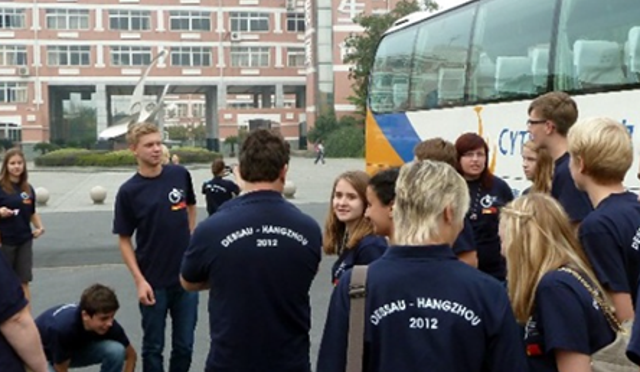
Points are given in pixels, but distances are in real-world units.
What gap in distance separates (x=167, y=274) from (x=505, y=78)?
537cm

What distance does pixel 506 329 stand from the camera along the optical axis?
2578 mm

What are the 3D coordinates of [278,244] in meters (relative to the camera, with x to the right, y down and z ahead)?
(-0.16, 0.23, 3.64)

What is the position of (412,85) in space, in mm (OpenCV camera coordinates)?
(1317, -1415, 12865)

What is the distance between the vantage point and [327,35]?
225 ft

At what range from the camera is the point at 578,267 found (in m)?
2.79

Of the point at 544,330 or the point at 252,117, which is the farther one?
the point at 252,117

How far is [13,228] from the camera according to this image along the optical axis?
9.38m

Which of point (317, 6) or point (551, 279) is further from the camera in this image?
point (317, 6)

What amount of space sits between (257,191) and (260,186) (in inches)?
0.8

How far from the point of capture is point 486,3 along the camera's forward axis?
1071 cm

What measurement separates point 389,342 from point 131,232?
3.88m

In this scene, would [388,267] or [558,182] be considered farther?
[558,182]

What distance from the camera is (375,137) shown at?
1424cm

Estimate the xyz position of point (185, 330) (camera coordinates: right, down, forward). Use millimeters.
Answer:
(-880, 949, 6001)

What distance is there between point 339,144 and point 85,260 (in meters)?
45.2

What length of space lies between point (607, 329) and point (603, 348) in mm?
62

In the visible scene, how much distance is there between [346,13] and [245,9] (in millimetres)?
10117

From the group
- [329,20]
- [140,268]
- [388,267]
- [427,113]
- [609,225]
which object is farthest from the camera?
[329,20]

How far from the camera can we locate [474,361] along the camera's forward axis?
2529 millimetres

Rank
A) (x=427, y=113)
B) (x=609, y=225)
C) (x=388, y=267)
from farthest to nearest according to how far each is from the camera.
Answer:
(x=427, y=113) > (x=609, y=225) > (x=388, y=267)

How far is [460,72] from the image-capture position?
441 inches

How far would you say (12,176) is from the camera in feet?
30.7
